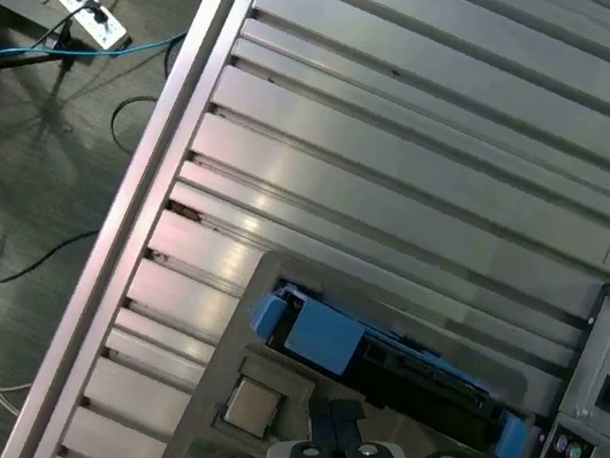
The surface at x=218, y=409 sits 315 mm from the camera.
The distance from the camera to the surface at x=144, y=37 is 1219 mm.
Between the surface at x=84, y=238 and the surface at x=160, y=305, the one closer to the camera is the surface at x=160, y=305.
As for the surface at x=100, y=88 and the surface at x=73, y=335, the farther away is the surface at x=100, y=88.
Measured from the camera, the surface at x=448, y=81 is 353 mm away.
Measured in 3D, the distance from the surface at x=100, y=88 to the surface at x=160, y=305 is 1054 mm.
